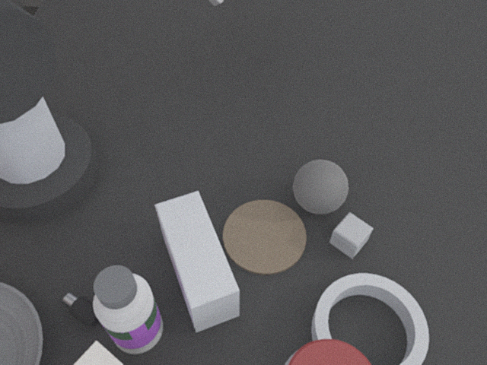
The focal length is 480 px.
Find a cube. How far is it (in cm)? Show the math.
Pixel: (351, 235)
Opposite edges: (339, 250), (361, 220)
Apparent size = √((361 − 339)² + (250 − 220)²) = 37 px
Actual size ≈ 3.7 cm
Distance = focal length × actual size / apparent size = 480 × 3.7 / 37 = 48.0 cm
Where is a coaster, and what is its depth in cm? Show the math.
Pixel: (264, 237)
Opposite edges: (223, 237), (306, 237)
Apparent size = 306 − 223 = 83 px
Actual size ≈ 8.5 cm
Distance = focal length × actual size / apparent size = 480 × 8.5 / 83 = 49.2 cm
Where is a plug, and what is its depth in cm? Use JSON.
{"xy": [81, 309], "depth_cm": 42.9}
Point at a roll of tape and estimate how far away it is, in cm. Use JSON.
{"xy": [384, 294], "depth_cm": 44.5}
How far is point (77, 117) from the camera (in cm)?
58.7
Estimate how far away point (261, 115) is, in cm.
59.3
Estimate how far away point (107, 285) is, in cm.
35.4
